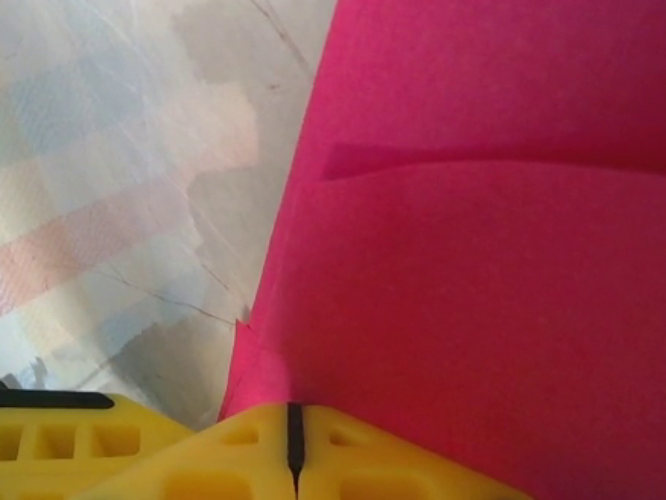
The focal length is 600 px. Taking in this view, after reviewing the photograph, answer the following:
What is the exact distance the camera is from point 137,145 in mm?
95

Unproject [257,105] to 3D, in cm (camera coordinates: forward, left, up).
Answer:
(6.7, 0.9, 1.7)

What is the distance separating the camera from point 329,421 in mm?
84

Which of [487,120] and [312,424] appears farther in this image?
[312,424]

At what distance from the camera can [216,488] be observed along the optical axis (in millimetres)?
72

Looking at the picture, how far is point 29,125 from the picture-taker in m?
0.129

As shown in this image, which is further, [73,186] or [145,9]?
[73,186]

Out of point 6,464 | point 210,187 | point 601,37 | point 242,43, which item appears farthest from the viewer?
point 6,464

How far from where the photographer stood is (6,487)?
0.110 m

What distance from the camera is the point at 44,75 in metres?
0.108

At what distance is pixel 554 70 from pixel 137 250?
0.094m

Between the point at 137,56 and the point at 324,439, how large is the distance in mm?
58

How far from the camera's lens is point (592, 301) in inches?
1.90

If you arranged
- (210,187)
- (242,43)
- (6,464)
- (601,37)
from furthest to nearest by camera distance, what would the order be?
1. (6,464)
2. (210,187)
3. (242,43)
4. (601,37)

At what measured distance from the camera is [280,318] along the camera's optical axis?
0.269 ft

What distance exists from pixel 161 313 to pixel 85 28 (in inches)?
2.38

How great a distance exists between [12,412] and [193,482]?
7.8 cm

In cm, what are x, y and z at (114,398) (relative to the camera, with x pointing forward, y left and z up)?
(13.8, 5.1, -3.5)

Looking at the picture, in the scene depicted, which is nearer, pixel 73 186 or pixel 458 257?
pixel 458 257

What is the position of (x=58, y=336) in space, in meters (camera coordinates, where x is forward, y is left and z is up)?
(0.221, 0.104, -0.033)

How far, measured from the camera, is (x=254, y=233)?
0.082m

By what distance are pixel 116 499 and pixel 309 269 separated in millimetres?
33

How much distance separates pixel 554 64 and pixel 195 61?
0.045m
